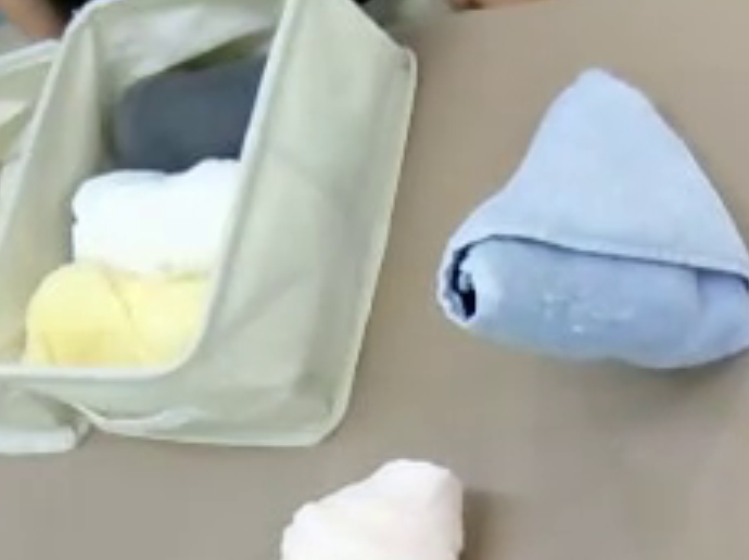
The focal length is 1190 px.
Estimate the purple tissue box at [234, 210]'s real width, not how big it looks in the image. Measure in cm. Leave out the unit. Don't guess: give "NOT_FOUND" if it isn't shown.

NOT_FOUND

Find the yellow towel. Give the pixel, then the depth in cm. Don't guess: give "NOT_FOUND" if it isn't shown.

[109, 314], 75 centimetres

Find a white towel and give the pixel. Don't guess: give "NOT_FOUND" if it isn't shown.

[161, 216]

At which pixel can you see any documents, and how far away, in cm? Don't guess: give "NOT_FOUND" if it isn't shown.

NOT_FOUND

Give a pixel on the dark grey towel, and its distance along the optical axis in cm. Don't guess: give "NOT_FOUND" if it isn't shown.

[180, 118], 78 centimetres

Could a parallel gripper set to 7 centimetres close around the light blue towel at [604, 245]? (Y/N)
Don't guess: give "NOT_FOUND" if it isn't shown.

N

